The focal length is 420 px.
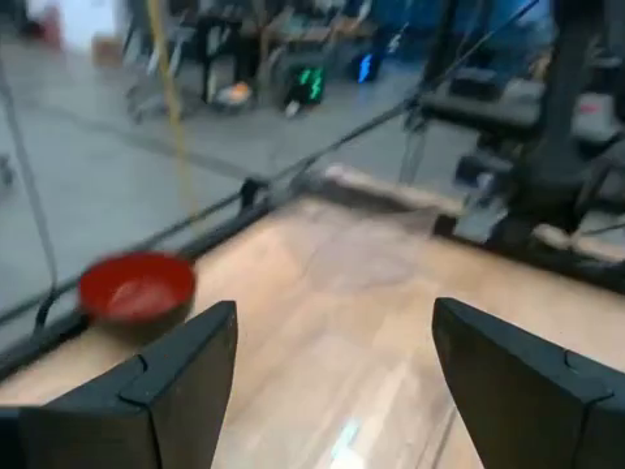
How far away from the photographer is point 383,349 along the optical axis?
456mm

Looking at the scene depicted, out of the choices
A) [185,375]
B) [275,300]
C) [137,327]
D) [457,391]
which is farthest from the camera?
[275,300]

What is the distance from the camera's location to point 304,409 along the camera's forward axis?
1.229ft

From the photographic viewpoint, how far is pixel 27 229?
2037 mm

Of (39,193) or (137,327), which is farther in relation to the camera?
(39,193)

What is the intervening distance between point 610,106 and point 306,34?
4787 mm

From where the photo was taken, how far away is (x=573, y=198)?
60.7cm

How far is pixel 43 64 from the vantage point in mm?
5162

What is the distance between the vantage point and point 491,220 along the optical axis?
2.373 feet

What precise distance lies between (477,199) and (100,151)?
3007mm

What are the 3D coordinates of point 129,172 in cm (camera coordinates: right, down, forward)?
(-124.5, -41.9, 280.4)

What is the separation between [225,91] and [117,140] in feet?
4.768

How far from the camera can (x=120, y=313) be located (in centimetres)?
39.9

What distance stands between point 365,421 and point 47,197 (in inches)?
101.20

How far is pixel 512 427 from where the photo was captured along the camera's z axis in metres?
0.075

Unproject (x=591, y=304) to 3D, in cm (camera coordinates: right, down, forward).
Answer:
(37.9, 9.5, 58.7)

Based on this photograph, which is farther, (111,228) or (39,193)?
(39,193)

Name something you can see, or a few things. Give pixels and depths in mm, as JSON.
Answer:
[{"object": "red bowl", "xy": [137, 287], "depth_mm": 429}]
